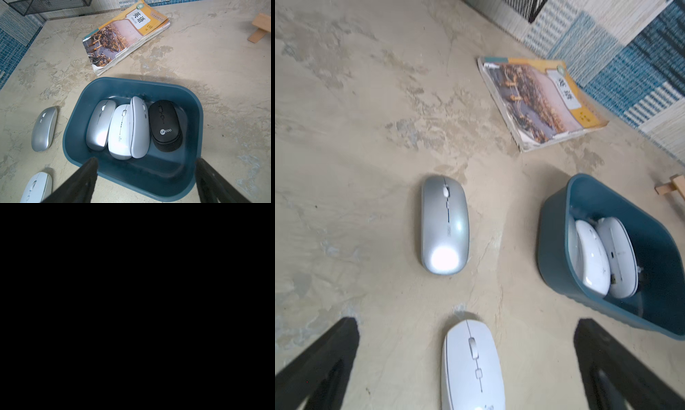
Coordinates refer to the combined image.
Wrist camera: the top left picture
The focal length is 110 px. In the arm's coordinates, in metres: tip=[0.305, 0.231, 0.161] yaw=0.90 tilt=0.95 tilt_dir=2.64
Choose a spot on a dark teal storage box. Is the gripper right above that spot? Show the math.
Dark teal storage box: pixel (126, 81)
Where the gripper would land: (163, 163)
Offset right in the picture ≈ -0.063 m
Offset up in the picture ≈ 0.142 m
Picture right, in the arm's axes = (cos(yaw), sin(yaw)) = (cos(0.90), sin(0.90)) = (0.622, 0.783)
Picture up, in the arm's axes = (-sin(yaw), cos(yaw)) = (-0.783, 0.622)
Move = offset right · picture right + offset up · picture up = -0.063 · (0.622, 0.783) + 0.142 · (-0.783, 0.622) = (-0.150, 0.039) m
Target = tip + move = (0.305, 0.231) + (-0.150, 0.039) = (0.155, 0.270) m
Distance to move = √((-0.150)² + 0.039²) = 0.155 m
Lined up (within 0.02 m)? 0.155 ≥ 0.02, so no
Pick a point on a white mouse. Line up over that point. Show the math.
White mouse: pixel (120, 131)
Where the gripper would land: (163, 163)
Offset right in the picture ≈ -0.083 m
Offset up in the picture ≈ 0.054 m
Picture right, in the arm's axes = (cos(yaw), sin(yaw)) = (cos(0.90), sin(0.90)) = (0.622, 0.783)
Picture up, in the arm's axes = (-sin(yaw), cos(yaw)) = (-0.783, 0.622)
Move = offset right · picture right + offset up · picture up = -0.083 · (0.622, 0.783) + 0.054 · (-0.783, 0.622) = (-0.094, -0.031) m
Target = tip + move = (0.305, 0.231) + (-0.094, -0.031) = (0.211, 0.200) m
Distance to move = √((-0.094)² + (-0.031)²) = 0.099 m
Lined up before moving (within 0.02 m)? 0.099 ≥ 0.02, so no
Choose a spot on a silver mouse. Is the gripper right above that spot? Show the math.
Silver mouse: pixel (100, 123)
Where the gripper would land: (163, 163)
Offset right in the picture ≈ -0.134 m
Offset up in the picture ≈ 0.076 m
Picture right, in the arm's axes = (cos(yaw), sin(yaw)) = (cos(0.90), sin(0.90)) = (0.622, 0.783)
Picture up, in the arm's axes = (-sin(yaw), cos(yaw)) = (-0.783, 0.622)
Move = offset right · picture right + offset up · picture up = -0.134 · (0.622, 0.783) + 0.076 · (-0.783, 0.622) = (-0.143, -0.058) m
Target = tip + move = (0.305, 0.231) + (-0.143, -0.058) = (0.162, 0.173) m
Distance to move = √((-0.143)² + (-0.058)²) = 0.154 m
Lined up (within 0.02 m)? 0.154 ≥ 0.02, so no
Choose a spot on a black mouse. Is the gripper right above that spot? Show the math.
Black mouse: pixel (165, 125)
Where the gripper would land: (163, 163)
Offset right in the picture ≈ 0.009 m
Offset up in the picture ≈ 0.062 m
Picture right, in the arm's axes = (cos(yaw), sin(yaw)) = (cos(0.90), sin(0.90)) = (0.622, 0.783)
Picture up, in the arm's axes = (-sin(yaw), cos(yaw)) = (-0.783, 0.622)
Move = offset right · picture right + offset up · picture up = 0.009 · (0.622, 0.783) + 0.062 · (-0.783, 0.622) = (-0.043, 0.046) m
Target = tip + move = (0.305, 0.231) + (-0.043, 0.046) = (0.262, 0.277) m
Distance to move = √((-0.043)² + 0.046²) = 0.063 m
Lined up (within 0.02 m)? 0.063 ≥ 0.02, so no
